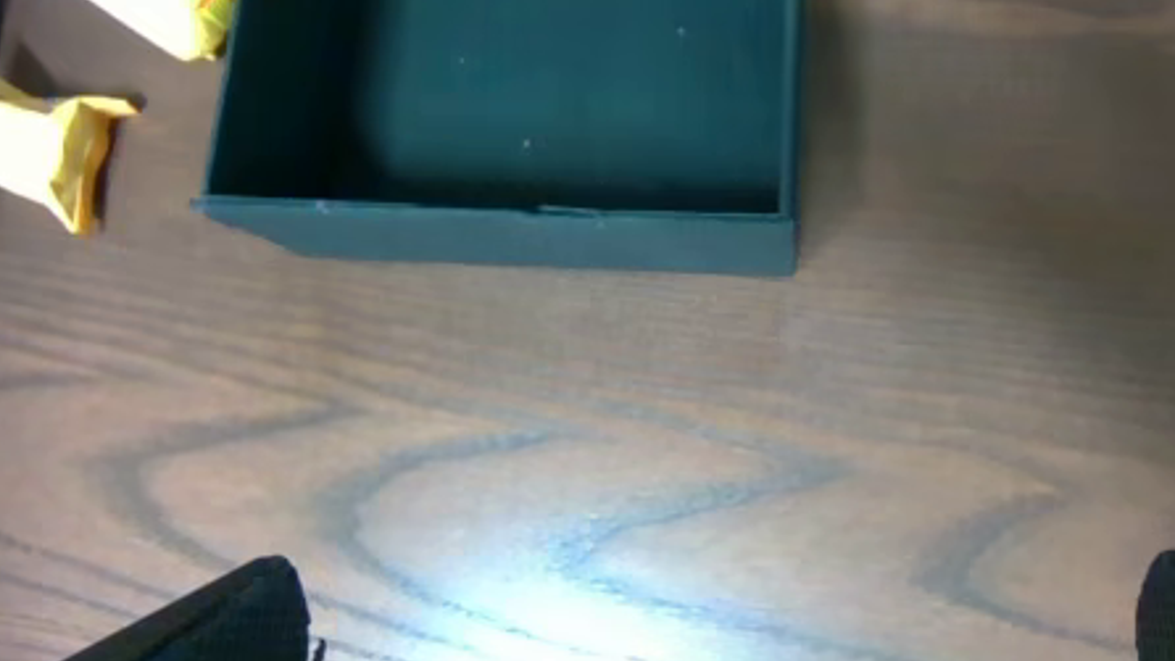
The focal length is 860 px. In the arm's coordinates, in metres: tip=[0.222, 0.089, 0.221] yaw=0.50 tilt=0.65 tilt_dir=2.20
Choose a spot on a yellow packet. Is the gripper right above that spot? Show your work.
Yellow packet: at (17, 140)
Where the gripper would land: (769, 532)
Gap right in the image ≈ -0.306 m
Gap up in the image ≈ 0.151 m
Image right, in the arm's axes = (cos(yaw), sin(yaw)) = (cos(0.50), sin(0.50)) = (0.878, 0.479)
Image up, in the arm's axes = (-sin(yaw), cos(yaw)) = (-0.479, 0.878)
Move = gap right * image right + gap up * image up = -0.306 * (0.878, 0.479) + 0.151 * (-0.479, 0.878) = (-0.341, -0.014) m
New position = tip + move = (0.222, 0.089) + (-0.341, -0.014) = (-0.119, 0.075) m
Distance to move = sqrt((-0.341)^2 + (-0.014)^2) = 0.341 m
Lined up (within 0.02 m)? 0.341 >= 0.02, so no
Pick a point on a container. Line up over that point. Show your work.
Container: at (509, 101)
Where the gripper would land: (769, 532)
Gap right in the image ≈ -0.109 m
Gap up in the image ≈ 0.176 m
Image right, in the arm's axes = (cos(yaw), sin(yaw)) = (cos(0.50), sin(0.50)) = (0.878, 0.479)
Image up, in the arm's axes = (-sin(yaw), cos(yaw)) = (-0.479, 0.878)
Move = gap right * image right + gap up * image up = -0.109 * (0.878, 0.479) + 0.176 * (-0.479, 0.878) = (-0.180, 0.102) m
New position = tip + move = (0.222, 0.089) + (-0.180, 0.102) = (0.042, 0.191) m
Distance to move = sqrt((-0.180)^2 + 0.102^2) = 0.207 m
Already lined up (within 0.02 m)? 0.207 >= 0.02, so no
